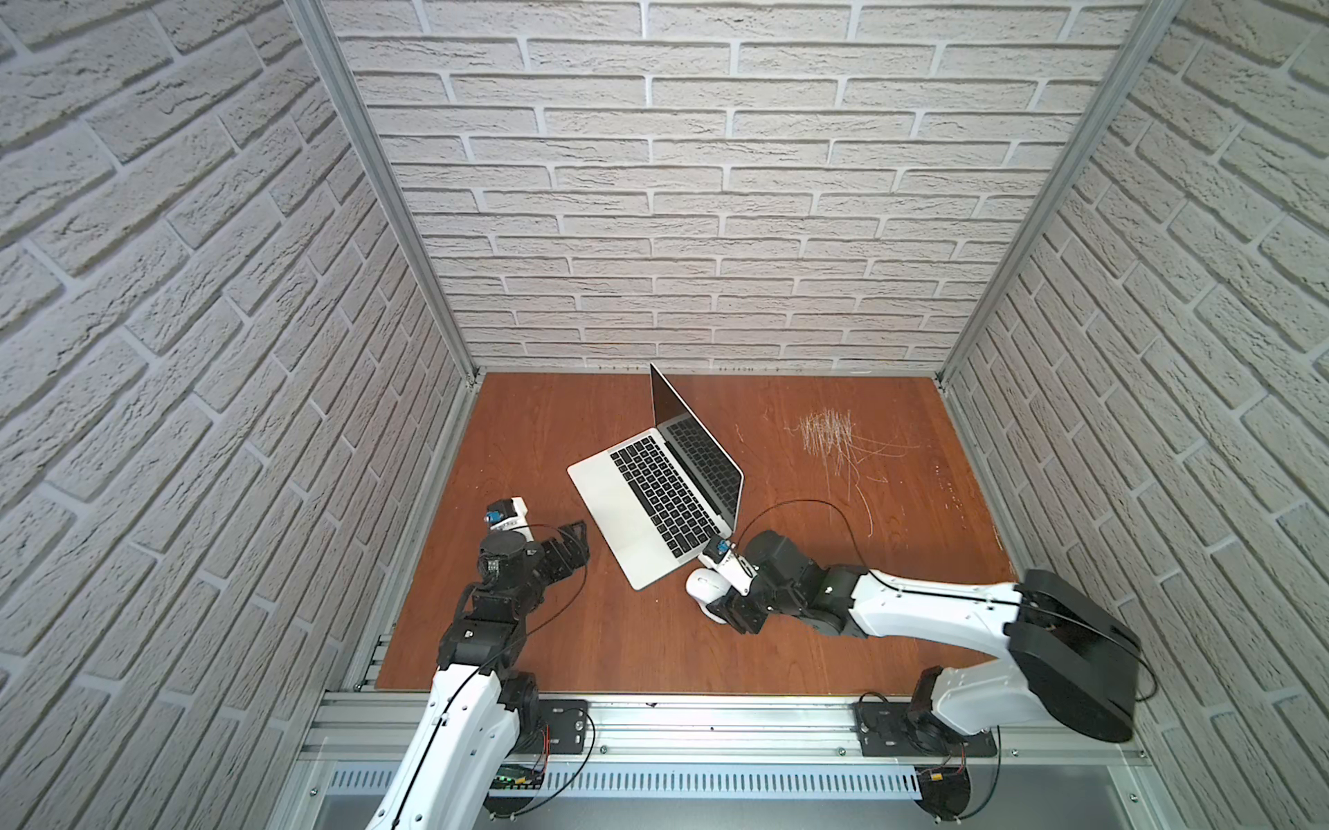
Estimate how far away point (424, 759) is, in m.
0.478
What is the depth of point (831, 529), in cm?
97.7
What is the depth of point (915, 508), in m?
1.005
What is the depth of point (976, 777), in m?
0.726
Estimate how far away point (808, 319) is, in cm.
115.6
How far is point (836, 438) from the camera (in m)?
1.115
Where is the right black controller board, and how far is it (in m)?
(945, 793), 0.714 m
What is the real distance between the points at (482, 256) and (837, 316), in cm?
78.3
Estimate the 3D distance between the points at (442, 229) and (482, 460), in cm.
46.8
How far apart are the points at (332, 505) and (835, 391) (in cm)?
102.6
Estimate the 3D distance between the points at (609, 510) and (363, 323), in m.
0.542
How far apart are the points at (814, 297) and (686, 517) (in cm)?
55.7
